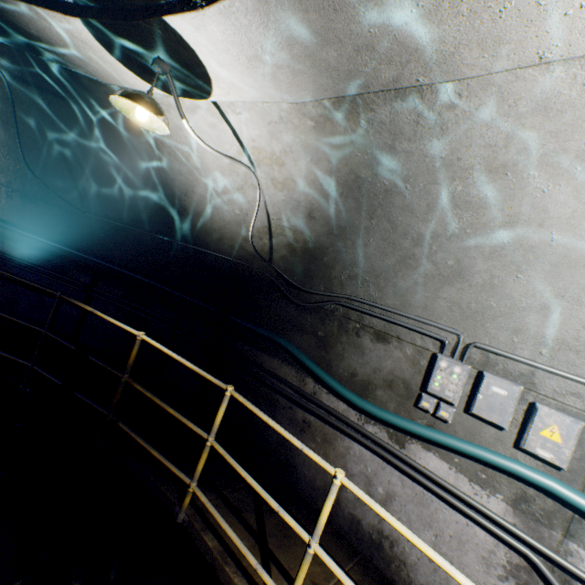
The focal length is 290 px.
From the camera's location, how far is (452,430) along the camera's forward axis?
2.82 metres

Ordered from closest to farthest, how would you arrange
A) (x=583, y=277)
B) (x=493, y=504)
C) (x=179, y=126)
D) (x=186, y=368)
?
(x=583, y=277)
(x=493, y=504)
(x=179, y=126)
(x=186, y=368)

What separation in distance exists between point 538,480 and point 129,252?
585 cm

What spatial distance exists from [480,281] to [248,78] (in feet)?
8.51

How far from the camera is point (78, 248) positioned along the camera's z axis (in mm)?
5062

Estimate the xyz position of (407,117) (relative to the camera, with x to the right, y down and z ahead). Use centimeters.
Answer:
(84, -128, 214)

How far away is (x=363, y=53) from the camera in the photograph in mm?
1721

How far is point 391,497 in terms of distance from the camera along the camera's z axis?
9.95 ft

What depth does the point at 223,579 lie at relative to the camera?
2.37 metres

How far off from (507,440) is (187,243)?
468 centimetres

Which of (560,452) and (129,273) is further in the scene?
(129,273)

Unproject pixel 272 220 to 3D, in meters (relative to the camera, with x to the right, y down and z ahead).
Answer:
(-0.26, -0.95, 3.87)

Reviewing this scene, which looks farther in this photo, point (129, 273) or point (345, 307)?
point (129, 273)

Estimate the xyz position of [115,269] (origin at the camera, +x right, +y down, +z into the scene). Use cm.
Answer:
(-300, -39, 495)

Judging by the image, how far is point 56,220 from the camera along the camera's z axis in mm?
4996

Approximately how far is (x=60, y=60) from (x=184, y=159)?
150 centimetres

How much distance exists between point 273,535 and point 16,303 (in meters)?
5.51

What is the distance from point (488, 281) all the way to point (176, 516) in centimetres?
357

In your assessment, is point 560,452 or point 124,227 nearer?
point 560,452

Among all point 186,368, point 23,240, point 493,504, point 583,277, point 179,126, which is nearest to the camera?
point 583,277

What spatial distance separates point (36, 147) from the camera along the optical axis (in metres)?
4.59

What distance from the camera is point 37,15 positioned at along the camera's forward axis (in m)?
2.56

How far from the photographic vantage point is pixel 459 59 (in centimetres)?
154
